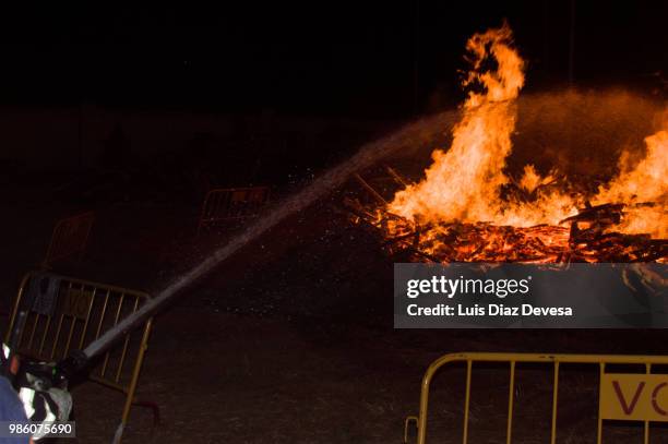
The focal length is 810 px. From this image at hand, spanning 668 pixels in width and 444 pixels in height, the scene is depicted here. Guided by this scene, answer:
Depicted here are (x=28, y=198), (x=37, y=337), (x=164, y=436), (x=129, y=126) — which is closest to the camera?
(x=164, y=436)

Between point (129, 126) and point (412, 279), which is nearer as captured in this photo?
point (412, 279)

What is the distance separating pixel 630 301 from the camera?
8203 millimetres

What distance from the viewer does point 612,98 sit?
40.4 feet

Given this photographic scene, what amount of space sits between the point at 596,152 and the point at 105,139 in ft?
52.7

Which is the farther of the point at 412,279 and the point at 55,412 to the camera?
the point at 412,279

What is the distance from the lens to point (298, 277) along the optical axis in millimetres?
9586

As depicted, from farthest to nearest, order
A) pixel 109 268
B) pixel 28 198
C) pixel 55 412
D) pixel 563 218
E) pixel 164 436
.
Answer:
pixel 28 198, pixel 109 268, pixel 563 218, pixel 164 436, pixel 55 412

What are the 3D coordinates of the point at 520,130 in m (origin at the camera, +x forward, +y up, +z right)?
(11.66, 1.32, 2.69)

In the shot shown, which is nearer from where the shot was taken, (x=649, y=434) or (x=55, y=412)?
(x=55, y=412)

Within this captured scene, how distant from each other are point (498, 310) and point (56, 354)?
4.33 meters

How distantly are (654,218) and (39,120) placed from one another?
67.7 ft

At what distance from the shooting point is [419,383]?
21.8ft

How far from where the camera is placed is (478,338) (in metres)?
7.95

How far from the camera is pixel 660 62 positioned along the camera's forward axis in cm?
2342

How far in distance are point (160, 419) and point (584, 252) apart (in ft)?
16.3

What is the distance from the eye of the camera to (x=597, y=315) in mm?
8172

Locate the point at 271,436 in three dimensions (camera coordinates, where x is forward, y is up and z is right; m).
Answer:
(5.39, -1.43, -0.42)

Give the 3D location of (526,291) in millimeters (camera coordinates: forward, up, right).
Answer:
(8422, -728, 2009)

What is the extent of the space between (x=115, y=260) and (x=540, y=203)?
6094 millimetres

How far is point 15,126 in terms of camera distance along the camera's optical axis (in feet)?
80.1

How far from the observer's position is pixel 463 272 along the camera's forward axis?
870cm

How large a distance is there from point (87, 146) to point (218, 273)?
1558cm
